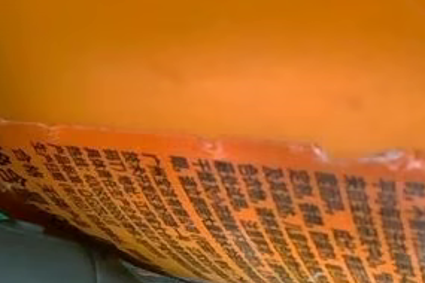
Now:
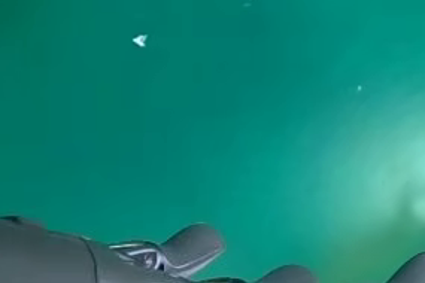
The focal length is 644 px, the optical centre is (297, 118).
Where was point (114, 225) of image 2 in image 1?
out of view
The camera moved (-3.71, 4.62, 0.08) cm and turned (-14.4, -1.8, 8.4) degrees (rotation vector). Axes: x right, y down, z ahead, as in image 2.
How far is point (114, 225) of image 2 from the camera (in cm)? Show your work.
Match in image 1: out of view, so can't triangulate
Depth by eye ≈ 24.8 cm
